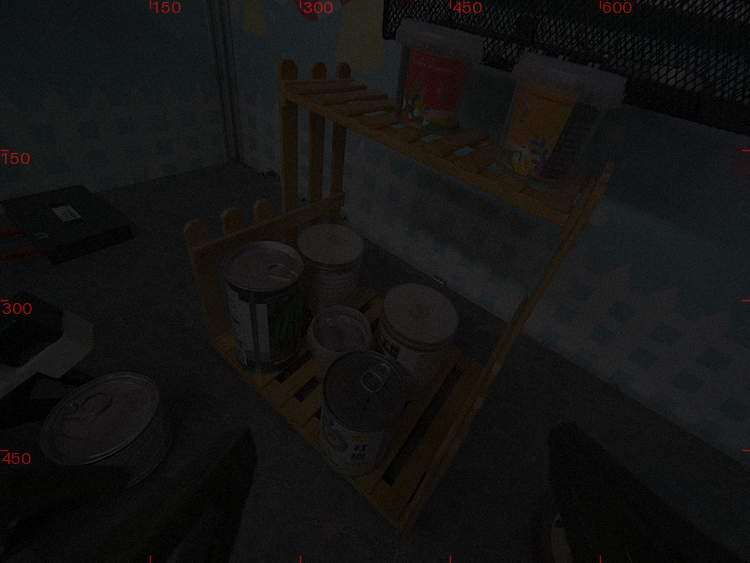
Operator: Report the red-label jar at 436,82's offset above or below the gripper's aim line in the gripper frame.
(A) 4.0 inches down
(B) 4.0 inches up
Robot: (B)
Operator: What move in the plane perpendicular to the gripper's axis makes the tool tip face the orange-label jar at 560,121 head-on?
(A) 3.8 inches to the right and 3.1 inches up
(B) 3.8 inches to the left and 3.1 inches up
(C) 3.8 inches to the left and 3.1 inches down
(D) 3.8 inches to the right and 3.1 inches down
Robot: (A)
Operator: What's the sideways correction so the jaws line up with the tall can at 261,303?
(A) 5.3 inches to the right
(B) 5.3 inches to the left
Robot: (B)
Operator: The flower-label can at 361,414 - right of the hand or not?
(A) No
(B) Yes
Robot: (A)
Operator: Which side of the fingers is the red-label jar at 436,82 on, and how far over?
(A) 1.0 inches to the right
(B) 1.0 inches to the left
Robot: (A)
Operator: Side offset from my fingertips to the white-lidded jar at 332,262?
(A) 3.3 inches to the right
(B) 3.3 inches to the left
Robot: (B)
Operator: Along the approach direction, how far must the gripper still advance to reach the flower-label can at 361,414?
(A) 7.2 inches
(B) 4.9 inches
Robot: (B)
